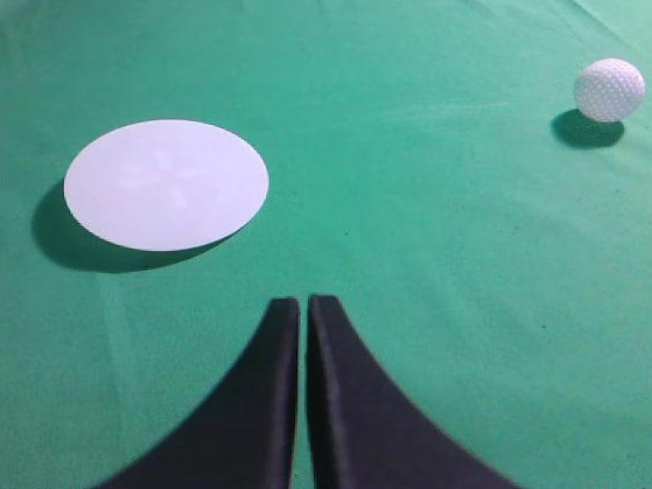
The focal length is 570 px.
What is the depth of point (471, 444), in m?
0.222
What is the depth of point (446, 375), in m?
0.245
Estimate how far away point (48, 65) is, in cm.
47.5
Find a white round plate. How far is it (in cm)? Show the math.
Position in the image: (168, 184)
Edges: (64, 185), (268, 185)
Span in pixels = 268 - 64 = 204 px
Actual span ≈ 11.8 cm
Depth = focal length × actual span / span in pixels = 570 × 11.8 / 204 = 33.0 cm
